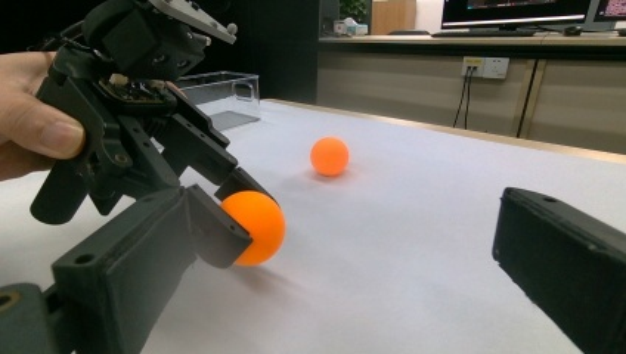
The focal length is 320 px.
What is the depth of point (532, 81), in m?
1.248
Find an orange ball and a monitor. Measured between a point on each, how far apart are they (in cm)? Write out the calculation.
Orange ball: pixel (248, 205), depth ≈ 16.4 cm
Monitor: pixel (468, 14), depth ≈ 161.5 cm
Gap across the image ≈ 118.6 cm
Depth gap = 161.5 - 16.4 = 145.1 cm
Distance = √(gap across the image² + depth gap²) = √(118.6² + 145.1²) = 187.4 cm
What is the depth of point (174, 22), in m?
0.171
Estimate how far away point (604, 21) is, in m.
1.319
